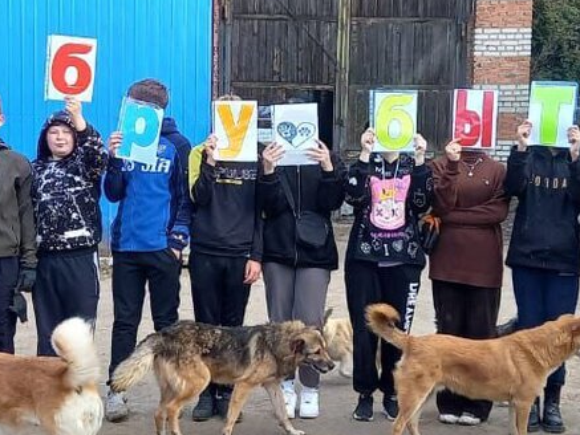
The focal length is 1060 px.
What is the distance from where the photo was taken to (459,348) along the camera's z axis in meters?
6.24

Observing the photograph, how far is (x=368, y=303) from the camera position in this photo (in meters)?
6.81

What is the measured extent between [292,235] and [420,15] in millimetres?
12778

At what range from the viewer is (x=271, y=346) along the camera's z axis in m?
6.38

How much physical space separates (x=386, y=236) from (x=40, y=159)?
2.27m

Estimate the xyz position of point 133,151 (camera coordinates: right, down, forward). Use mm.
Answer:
(-978, -409, 6569)

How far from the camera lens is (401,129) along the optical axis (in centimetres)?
660

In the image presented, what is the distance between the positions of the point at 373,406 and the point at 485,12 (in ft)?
42.1

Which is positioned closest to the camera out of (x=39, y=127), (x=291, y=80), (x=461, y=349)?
(x=461, y=349)

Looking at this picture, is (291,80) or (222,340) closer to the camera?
(222,340)

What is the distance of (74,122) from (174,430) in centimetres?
199

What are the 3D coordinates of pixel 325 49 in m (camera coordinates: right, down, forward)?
(0.62, -2.96, 18.76)

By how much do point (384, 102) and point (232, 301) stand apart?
5.22 ft

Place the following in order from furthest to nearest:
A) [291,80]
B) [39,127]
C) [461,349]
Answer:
1. [291,80]
2. [39,127]
3. [461,349]

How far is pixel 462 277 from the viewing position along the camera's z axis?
6698mm

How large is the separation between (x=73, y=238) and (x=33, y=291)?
424mm

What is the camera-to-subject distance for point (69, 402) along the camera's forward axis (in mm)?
4698

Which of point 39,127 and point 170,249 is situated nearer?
point 170,249

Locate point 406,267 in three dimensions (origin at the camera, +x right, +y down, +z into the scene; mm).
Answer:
(740, 318, 6750)

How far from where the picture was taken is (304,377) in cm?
706

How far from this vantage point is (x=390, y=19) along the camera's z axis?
61.6 feet

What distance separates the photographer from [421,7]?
61.6 ft
